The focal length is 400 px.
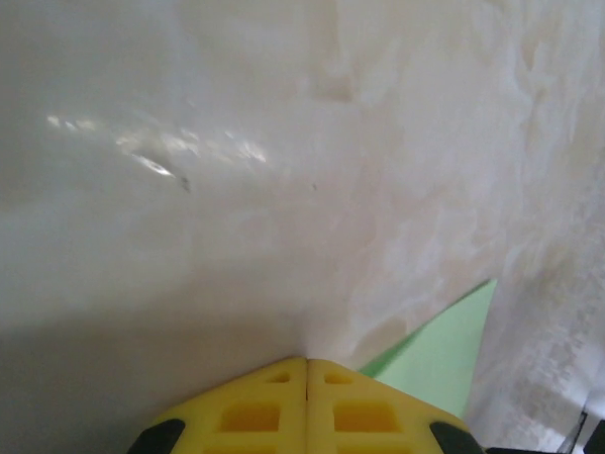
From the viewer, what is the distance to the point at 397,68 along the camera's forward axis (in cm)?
8.6

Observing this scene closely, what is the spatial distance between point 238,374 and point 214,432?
2.0cm

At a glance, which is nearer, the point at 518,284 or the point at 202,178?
the point at 202,178

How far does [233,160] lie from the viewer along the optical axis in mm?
66

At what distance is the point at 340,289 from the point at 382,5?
6.1 cm

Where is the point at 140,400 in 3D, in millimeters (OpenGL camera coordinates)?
(-28, -30, -67)

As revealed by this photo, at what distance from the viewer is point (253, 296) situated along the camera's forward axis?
77 millimetres

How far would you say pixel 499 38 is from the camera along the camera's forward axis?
0.362 feet

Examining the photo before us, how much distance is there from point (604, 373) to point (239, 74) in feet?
2.461

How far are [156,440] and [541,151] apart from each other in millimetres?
165

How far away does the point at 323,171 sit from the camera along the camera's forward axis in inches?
3.16

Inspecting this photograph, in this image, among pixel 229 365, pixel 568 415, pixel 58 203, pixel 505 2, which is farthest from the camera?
pixel 568 415

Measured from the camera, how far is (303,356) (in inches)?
3.66

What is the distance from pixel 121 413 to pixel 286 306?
36 millimetres

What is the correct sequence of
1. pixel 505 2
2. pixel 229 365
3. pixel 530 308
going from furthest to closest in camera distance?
1. pixel 530 308
2. pixel 505 2
3. pixel 229 365

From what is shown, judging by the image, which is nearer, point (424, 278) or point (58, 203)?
point (58, 203)

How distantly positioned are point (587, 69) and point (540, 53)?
0.175 ft

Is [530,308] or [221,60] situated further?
[530,308]

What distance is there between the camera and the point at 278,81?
6.7 cm

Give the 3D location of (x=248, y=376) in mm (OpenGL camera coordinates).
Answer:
(-11, -30, -80)

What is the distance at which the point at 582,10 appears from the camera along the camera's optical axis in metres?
0.143

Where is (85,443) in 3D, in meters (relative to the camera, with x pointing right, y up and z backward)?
(-0.034, -0.034, -0.062)

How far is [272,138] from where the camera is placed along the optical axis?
0.070 metres
